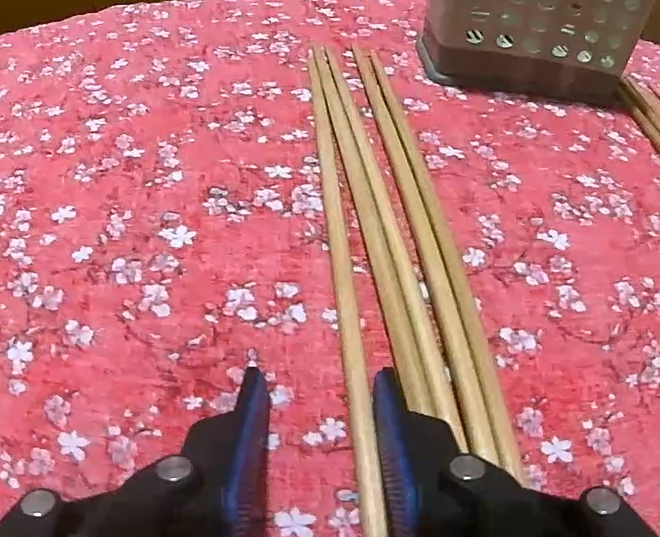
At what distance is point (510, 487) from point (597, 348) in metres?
0.09

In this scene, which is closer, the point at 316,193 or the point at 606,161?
the point at 316,193

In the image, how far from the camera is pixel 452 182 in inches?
7.32

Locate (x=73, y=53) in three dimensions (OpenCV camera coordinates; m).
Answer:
(-0.179, -0.152, 0.259)

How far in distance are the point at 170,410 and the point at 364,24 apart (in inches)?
10.49

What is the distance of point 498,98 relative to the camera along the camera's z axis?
233 millimetres

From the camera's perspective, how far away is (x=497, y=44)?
8.53 inches

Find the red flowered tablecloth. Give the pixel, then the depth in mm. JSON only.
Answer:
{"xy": [24, 248], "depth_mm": 156}

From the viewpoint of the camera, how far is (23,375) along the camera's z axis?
0.12 meters

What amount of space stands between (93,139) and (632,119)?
31.7cm

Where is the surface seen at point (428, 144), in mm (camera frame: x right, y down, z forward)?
(45, -56, 201)

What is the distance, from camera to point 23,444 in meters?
0.11

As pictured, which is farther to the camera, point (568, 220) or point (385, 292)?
point (568, 220)

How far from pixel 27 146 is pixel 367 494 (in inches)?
8.94

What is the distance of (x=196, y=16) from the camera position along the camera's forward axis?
28.6 centimetres

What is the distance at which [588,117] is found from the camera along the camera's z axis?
23.2 cm

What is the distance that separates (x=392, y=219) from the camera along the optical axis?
6.47 inches
